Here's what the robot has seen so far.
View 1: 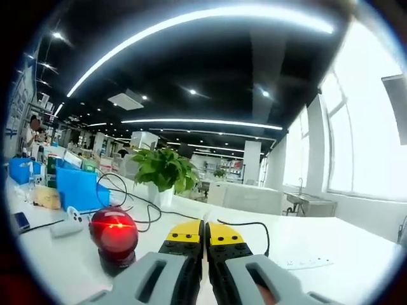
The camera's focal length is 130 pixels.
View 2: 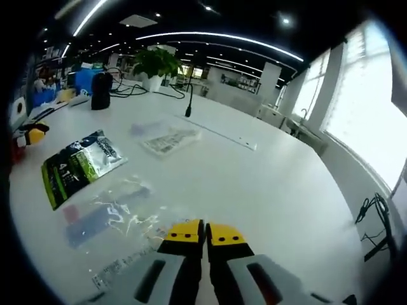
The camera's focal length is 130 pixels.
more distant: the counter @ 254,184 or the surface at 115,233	the counter @ 254,184
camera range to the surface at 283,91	4.6 m
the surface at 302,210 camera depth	0.2 m
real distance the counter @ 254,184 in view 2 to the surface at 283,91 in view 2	6.0 m
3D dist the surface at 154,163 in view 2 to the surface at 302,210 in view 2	0.3 m
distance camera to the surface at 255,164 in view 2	0.3 m
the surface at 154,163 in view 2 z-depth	0.2 m
